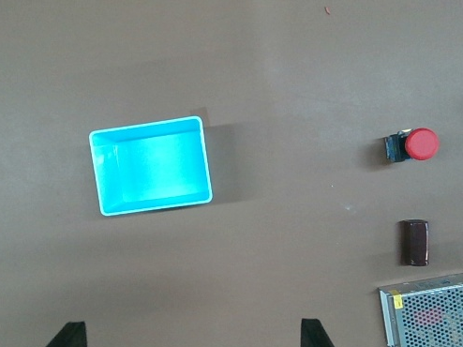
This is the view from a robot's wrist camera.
- Across, is the red button seen at (423, 143) bigger than 1.6 centimetres?
- Yes
- Range to the red button seen at (423, 143)?
- 43.2 centimetres from the camera.
